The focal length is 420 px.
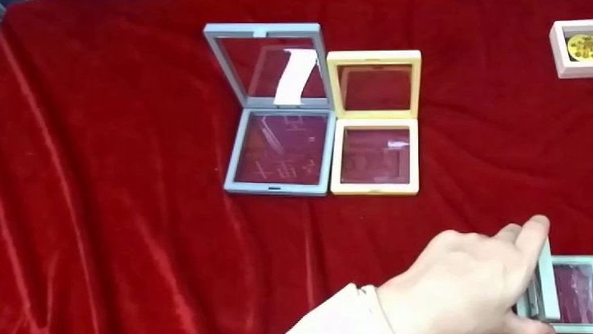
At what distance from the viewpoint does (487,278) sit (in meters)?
0.267

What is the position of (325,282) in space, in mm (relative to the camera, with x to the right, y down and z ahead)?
(28, 110, 394)

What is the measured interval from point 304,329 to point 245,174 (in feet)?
0.683

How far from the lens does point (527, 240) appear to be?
0.288 metres

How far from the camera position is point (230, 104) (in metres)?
0.526

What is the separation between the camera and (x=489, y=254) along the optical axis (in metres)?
0.282

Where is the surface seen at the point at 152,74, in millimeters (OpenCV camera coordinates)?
(-175, -112, 576)

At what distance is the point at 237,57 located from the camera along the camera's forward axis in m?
0.559

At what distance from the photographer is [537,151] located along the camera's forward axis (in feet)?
1.354

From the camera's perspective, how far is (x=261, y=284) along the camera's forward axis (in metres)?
0.409

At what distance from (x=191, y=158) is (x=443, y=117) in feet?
0.935

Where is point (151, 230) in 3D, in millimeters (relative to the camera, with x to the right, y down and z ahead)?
(-147, 67, 464)

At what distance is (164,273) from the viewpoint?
43.7 cm

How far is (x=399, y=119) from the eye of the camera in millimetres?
459
